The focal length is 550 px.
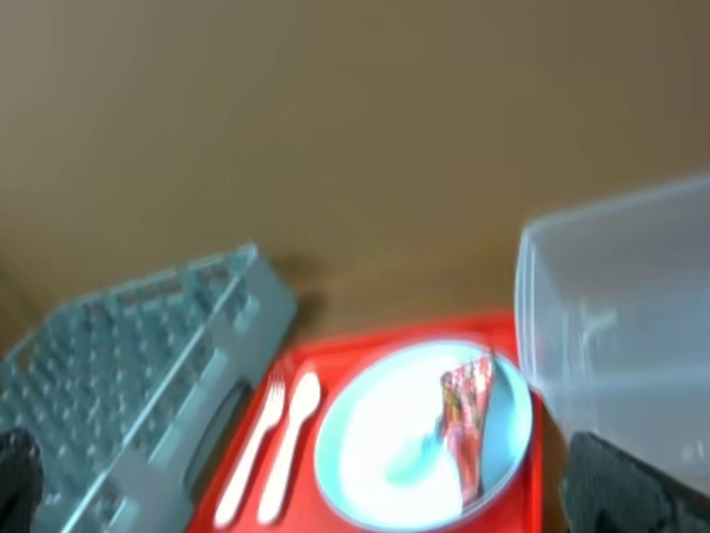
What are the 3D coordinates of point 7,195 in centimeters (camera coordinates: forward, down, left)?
(85.4, -11.9, 58.3)

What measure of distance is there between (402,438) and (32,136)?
0.690 meters

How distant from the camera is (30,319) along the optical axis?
1.013 meters

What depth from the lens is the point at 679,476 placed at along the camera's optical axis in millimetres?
347

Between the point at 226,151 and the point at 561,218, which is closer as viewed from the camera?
the point at 561,218

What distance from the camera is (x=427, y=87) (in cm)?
58.9

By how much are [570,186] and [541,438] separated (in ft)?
1.046

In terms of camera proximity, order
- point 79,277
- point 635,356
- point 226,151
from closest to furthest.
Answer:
point 635,356
point 226,151
point 79,277

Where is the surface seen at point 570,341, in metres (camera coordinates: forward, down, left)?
(0.463, 0.061, -0.174)

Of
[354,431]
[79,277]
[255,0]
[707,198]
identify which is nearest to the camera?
[707,198]

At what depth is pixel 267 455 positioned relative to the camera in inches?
20.68

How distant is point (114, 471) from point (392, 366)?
26.7cm

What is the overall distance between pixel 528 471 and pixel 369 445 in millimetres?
138

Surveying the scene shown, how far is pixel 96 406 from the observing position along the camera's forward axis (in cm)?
67.1

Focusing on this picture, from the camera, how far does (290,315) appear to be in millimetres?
719

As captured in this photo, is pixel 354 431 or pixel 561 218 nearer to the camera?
pixel 561 218

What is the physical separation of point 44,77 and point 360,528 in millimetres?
684

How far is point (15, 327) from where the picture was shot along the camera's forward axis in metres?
0.992

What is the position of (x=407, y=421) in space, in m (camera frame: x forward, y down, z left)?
(0.480, 0.134, -0.044)

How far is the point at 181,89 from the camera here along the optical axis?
659mm

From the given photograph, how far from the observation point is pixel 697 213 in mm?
415

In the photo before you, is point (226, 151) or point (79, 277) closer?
point (226, 151)

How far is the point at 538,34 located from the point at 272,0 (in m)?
0.274
